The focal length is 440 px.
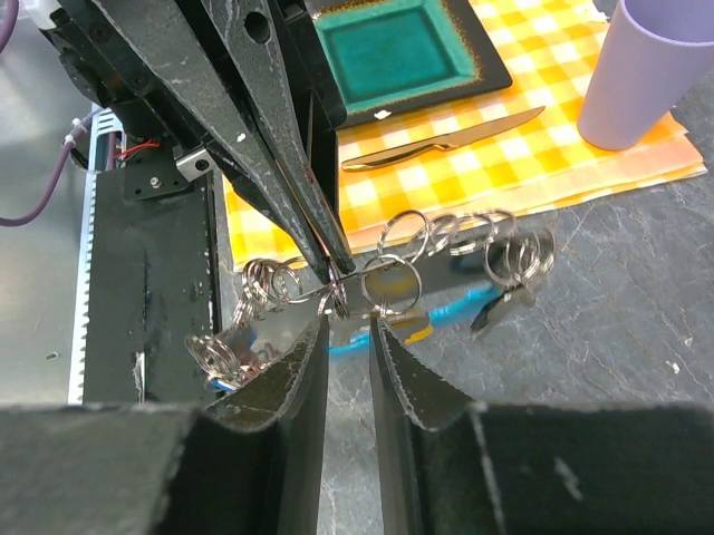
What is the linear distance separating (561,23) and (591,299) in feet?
1.078

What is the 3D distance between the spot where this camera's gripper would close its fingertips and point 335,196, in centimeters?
5.5

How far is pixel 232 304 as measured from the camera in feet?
1.268

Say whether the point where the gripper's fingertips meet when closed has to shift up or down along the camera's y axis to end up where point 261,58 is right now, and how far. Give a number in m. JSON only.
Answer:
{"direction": "up", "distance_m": 0.086}

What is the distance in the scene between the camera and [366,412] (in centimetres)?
33.9

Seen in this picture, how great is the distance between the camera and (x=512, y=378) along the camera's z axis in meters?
0.339

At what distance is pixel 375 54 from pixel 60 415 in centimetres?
51.5

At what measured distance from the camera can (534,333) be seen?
1.155 feet

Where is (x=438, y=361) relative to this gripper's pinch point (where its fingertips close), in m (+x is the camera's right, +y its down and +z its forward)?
(0.069, 0.054, 0.201)

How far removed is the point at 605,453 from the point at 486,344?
335mm

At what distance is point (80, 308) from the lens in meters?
0.397

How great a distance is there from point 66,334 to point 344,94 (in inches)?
13.98

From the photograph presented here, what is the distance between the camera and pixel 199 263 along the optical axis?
406mm

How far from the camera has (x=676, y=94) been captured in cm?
34.1

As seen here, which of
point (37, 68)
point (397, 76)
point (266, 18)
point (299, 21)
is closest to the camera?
point (266, 18)

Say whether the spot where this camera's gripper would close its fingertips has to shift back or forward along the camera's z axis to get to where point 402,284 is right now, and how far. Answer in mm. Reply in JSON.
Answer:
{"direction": "forward", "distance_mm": 26}

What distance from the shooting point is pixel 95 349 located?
37.7 centimetres

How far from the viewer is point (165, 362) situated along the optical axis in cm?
36.8

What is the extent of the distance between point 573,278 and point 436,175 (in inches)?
6.03

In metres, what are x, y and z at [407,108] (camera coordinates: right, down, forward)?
(0.053, -0.161, 0.439)

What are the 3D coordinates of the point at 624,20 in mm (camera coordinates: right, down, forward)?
(197, -181, 316)

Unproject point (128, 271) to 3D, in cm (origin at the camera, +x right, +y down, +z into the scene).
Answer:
(-21.2, 0.3, 40.7)

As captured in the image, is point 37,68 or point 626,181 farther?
point 37,68

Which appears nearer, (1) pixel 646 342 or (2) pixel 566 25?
(1) pixel 646 342

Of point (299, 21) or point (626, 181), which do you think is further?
point (626, 181)

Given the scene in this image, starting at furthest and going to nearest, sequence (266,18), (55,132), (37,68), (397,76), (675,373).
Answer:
(37,68)
(55,132)
(397,76)
(675,373)
(266,18)

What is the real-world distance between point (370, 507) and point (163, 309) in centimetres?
24.1
